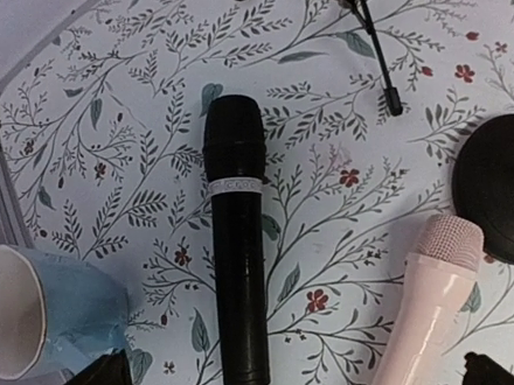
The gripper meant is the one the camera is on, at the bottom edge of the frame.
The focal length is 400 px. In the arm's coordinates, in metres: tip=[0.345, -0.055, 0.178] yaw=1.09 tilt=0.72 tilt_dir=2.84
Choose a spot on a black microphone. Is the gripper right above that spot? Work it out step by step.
Black microphone: pixel (237, 270)
Going straight down, the gripper lands at: (333, 322)
Gap right in the image ≈ -0.059 m
Gap up in the image ≈ 0.036 m
Image right, in the arm's axes = (cos(yaw), sin(yaw)) = (cos(1.09), sin(1.09)) = (0.462, 0.887)
Image up, in the arm's axes = (-sin(yaw), cos(yaw)) = (-0.887, 0.462)
Move = gap right · image right + gap up · image up = -0.059 · (0.462, 0.887) + 0.036 · (-0.887, 0.462) = (-0.059, -0.036) m
Target = tip + move = (0.345, -0.055) + (-0.059, -0.036) = (0.286, -0.091) m
Distance to move = √((-0.059)² + (-0.036)²) = 0.069 m
Lined up (within 0.02 m)? 0.069 ≥ 0.02, so no
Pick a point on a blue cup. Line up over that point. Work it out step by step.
Blue cup: pixel (33, 315)
Going straight down, the gripper lands at: (333, 322)
Gap right in the image ≈ -0.208 m
Gap up in the image ≈ -0.006 m
Image right, in the arm's axes = (cos(yaw), sin(yaw)) = (cos(1.09), sin(1.09)) = (0.462, 0.887)
Image up, in the arm's axes = (-sin(yaw), cos(yaw)) = (-0.887, 0.462)
Move = gap right · image right + gap up · image up = -0.208 · (0.462, 0.887) + (-0.006) · (-0.887, 0.462) = (-0.091, -0.187) m
Target = tip + move = (0.345, -0.055) + (-0.091, -0.187) = (0.254, -0.242) m
Distance to move = √((-0.091)² + (-0.187)²) = 0.208 m
Already lined up (within 0.02 m)? 0.208 ≥ 0.02, so no
